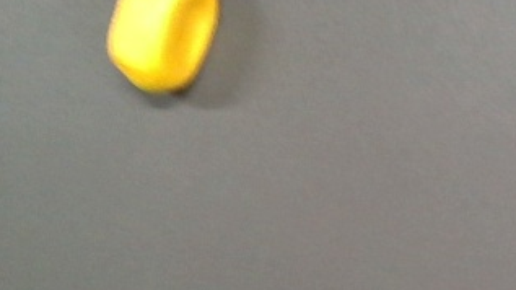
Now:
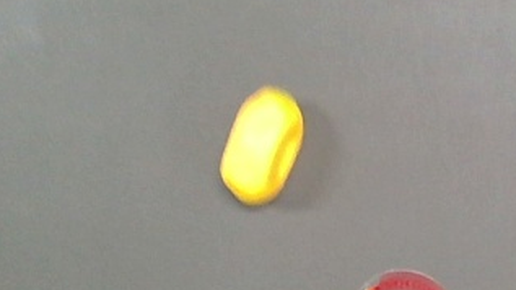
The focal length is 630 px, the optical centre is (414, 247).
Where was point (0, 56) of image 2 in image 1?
out of view
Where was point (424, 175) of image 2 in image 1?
[372, 53]
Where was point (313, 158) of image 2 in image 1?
[233, 37]
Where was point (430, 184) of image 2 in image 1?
[381, 66]
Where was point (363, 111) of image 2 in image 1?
out of view
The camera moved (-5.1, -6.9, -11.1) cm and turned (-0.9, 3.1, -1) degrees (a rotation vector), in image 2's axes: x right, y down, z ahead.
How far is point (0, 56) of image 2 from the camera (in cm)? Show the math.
Match in image 1: out of view, so can't triangulate
Depth ≈ 47.1 cm
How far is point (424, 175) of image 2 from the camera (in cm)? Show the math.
Match in image 1: (372, 53)
Lens distortion: small
Without the rotation = (372, 53) rotated by (0.9, -3.1, 1) degrees = (341, 40)
Shift in y = 40 - 175 = -135 px
Pixels from centre = 40 - 247 = -207 px
Depth = (focal length × move down - pixels from centre × move ahead) / shift = (630 × (-6.9) - (-207) × (-11.1)) / (-135) = (-4347 - 2297.7) / (-135) = -6644.7 / (-135) = 49.2 cm
